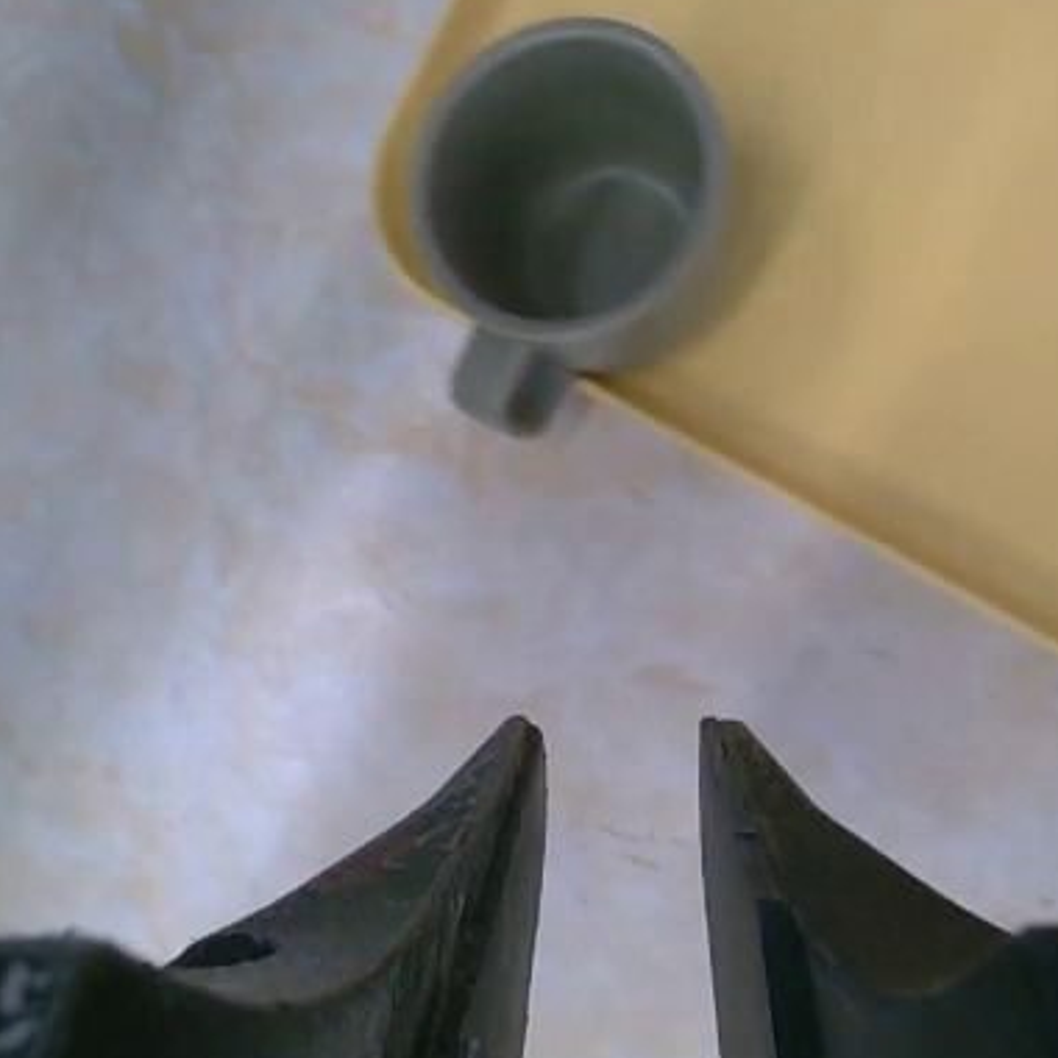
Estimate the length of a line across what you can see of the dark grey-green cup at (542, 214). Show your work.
Actual size ≈ 6.6 cm
Edge pixels: (451, 300), (694, 71)
Size in pixels = √((694 − 451)² + (300 − 71)²) = 334 px
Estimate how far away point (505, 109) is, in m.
0.235
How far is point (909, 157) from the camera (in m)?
0.258
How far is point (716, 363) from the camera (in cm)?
26.8
